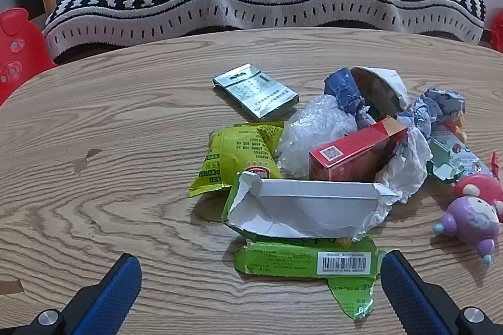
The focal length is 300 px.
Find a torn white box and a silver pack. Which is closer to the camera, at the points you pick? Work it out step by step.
Torn white box: pixel (305, 204), depth ≈ 20.7 cm
Silver pack: pixel (255, 92), depth ≈ 33.7 cm
Compare the depths: 20.7 < 33.7
Closer: torn white box
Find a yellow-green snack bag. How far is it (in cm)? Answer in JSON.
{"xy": [235, 153], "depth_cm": 24.0}
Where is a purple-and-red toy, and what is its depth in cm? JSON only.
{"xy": [475, 215], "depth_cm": 19.3}
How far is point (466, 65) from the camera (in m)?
0.432
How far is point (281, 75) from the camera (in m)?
0.386
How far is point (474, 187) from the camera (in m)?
0.213
